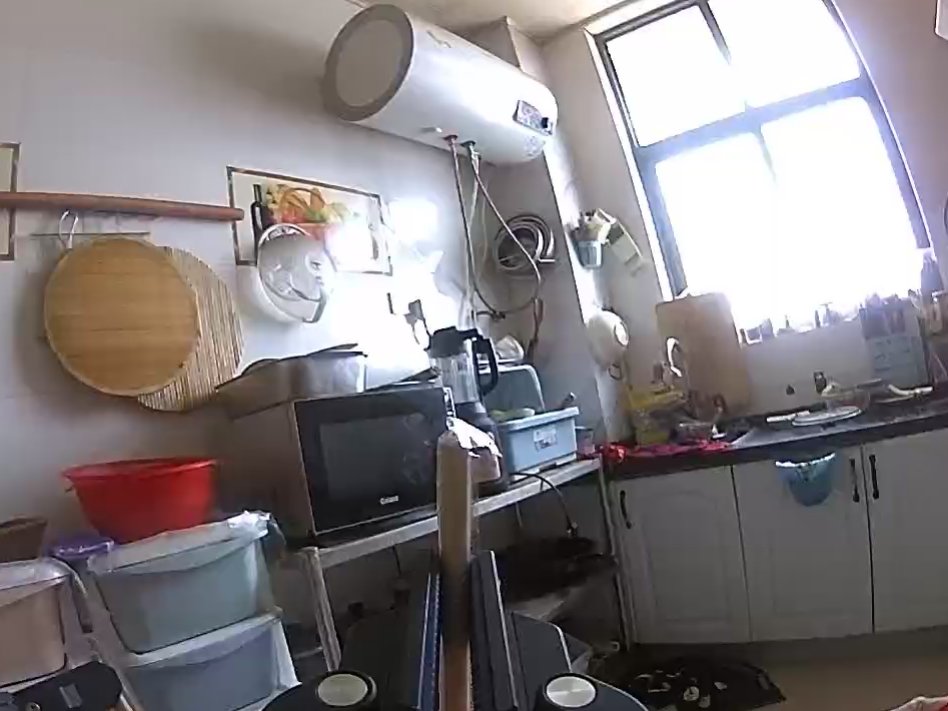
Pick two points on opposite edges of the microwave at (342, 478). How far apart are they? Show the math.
True span ~ 25.9 cm
Edges: (331, 396), (349, 528)
Span in the image = sqrt((349 - 331)**2 + (528 - 396)**2) = 133 px
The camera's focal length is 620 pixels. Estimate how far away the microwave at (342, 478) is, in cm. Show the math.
Depth = focal length * true span / span in the image = 620 * 25.9 / 133 = 120.7 cm
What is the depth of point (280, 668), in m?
1.052
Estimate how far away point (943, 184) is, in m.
1.563
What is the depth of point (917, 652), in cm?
135.7
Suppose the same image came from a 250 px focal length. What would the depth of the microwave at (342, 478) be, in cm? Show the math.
Depth = focal length * true span / span in the image = 250 * 25.9 / 133 = 48.7 cm
